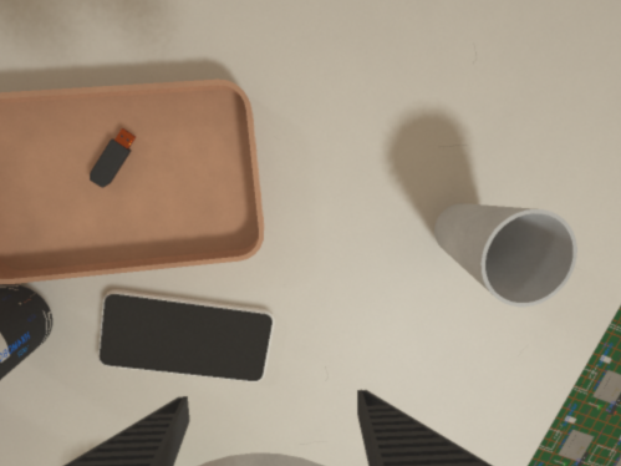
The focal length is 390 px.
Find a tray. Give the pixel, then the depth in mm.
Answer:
(148,199), 341 mm

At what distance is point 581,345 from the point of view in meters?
0.42

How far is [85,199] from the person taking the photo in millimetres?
335

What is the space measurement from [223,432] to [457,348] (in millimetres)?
257

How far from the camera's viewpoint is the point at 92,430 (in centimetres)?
38.5

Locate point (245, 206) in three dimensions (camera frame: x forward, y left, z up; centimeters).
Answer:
(35.0, 5.8, 2.4)

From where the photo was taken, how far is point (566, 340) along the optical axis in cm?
42.0

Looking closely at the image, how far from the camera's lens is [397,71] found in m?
0.34

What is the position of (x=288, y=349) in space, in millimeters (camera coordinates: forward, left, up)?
(388, 22, -115)

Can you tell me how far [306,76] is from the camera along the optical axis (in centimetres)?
33.5

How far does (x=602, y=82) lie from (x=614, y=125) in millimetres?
42

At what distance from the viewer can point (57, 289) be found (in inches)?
13.86

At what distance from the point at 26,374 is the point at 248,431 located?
0.713ft

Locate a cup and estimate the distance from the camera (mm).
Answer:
(514, 252), 335 mm

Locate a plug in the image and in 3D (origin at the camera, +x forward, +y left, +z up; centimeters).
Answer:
[112, 158], at (32.1, 16.3, 6.1)

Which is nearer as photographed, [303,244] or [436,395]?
[303,244]

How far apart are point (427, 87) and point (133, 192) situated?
27.5 centimetres

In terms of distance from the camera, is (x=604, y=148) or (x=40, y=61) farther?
(x=604, y=148)

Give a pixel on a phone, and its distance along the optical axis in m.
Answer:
[184, 335], 0.365 m

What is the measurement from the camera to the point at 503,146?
1.203 ft
